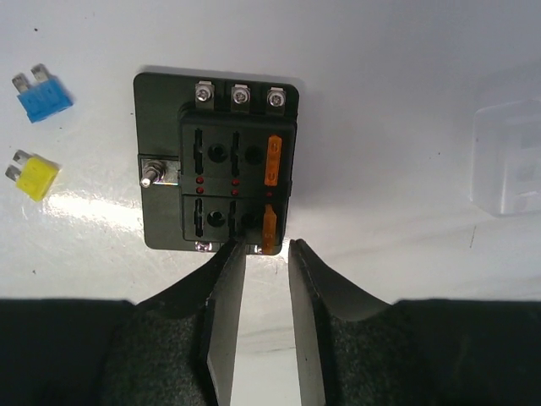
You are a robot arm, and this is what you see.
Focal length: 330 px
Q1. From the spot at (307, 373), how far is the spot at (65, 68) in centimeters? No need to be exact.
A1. Approx. 15 centimetres.

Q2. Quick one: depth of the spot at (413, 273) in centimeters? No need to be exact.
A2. Approx. 19 centimetres.

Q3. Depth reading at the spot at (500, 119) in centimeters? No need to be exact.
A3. Approx. 15 centimetres.

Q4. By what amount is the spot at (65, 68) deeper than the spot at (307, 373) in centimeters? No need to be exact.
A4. Approx. 5 centimetres.

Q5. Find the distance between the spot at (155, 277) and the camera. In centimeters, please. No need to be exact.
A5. Approx. 18 centimetres.

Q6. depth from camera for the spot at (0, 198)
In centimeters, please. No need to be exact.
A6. Approx. 16 centimetres.

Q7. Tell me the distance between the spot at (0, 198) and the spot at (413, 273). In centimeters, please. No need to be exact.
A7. Approx. 22 centimetres.

